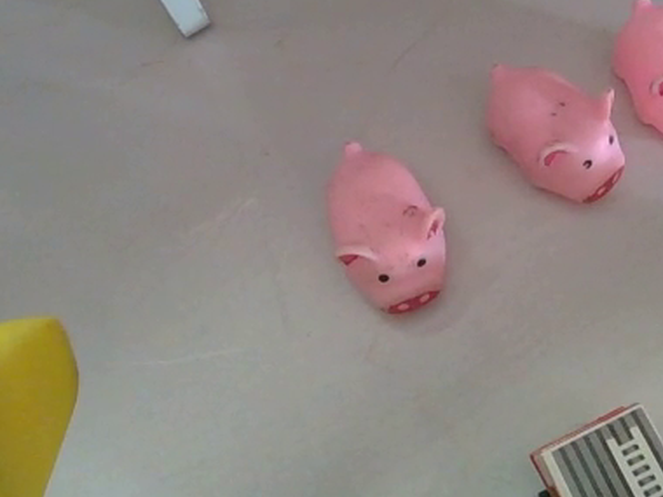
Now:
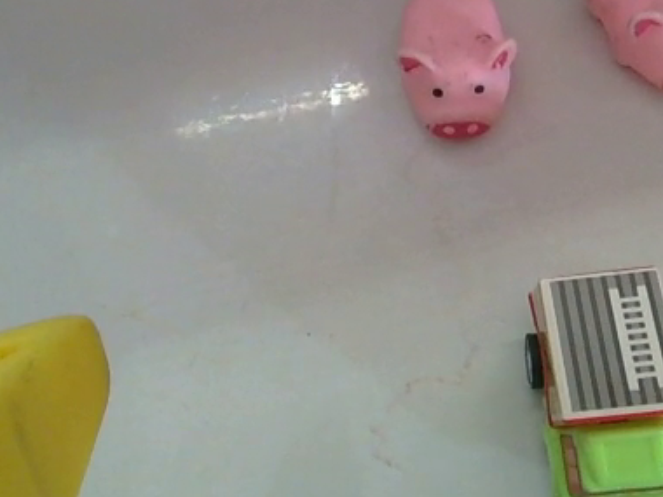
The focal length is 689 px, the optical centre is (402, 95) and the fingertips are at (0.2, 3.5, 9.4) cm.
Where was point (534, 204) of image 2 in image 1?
[503, 352]
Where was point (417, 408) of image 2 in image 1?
out of view
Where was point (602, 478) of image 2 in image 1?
out of view
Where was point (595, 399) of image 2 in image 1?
out of view
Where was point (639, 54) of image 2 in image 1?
[554, 179]
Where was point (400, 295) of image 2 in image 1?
[405, 491]
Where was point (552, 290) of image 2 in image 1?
[555, 458]
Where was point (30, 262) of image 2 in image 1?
out of view
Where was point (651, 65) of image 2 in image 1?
[567, 186]
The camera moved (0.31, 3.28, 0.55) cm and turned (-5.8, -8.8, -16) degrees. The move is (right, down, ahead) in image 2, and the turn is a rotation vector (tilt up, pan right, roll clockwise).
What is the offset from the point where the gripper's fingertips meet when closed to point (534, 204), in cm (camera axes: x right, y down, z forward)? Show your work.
Same point in image 1: (503, 352)
Lens distortion: small
With the camera's turn undone = (503, 352) rotated by (5.8, 8.8, 16) degrees = (542, 314)
Shift in y = 314 - 204 = 110 px
Pixels from centre = 314 - 95 = 219 px
Depth = (focal length × move down - pixels from centre × move ahead) / shift = (689 × 3.28 - 219 × 0.55) / 110 = (2259.92 - 120.45) / 110 = 2139.47 / 110 = 19.4 cm
Right of the camera = (x - centre x) × depth / focal length = (534 - 402) × 19.4 / 689 = 3.7 cm
Down from the camera = (y - centre y) × depth / focal length = (204 - 95) × 19.4 / 689 = 3.1 cm
From the fingertips = (right, down, depth) - fingertips = (3.7, 3.1, 19.4) - (0.2, 3.5, 9.4) = (3.5, -0.4, 10.0) cm
Between the fingers? no
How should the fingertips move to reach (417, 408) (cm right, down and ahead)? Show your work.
Same point in image 1: out of view, so can't triangulate
Depth by eye ≈ 17.1 cm
Right of the camera = (x - centre x) × depth / focal length = (417 - 402) × 17.1 / 689 = 0.4 cm
Down from the camera = (y - centre y) × depth / focal length = (408 - 95) × 17.1 / 689 = 7.8 cm
From the fingertips = (right, down, depth) - fingertips = (0.4, 7.8, 17.1) - (0.2, 3.5, 9.4) = (0.2, 4.3, 7.7) cm
Between the fingers? no
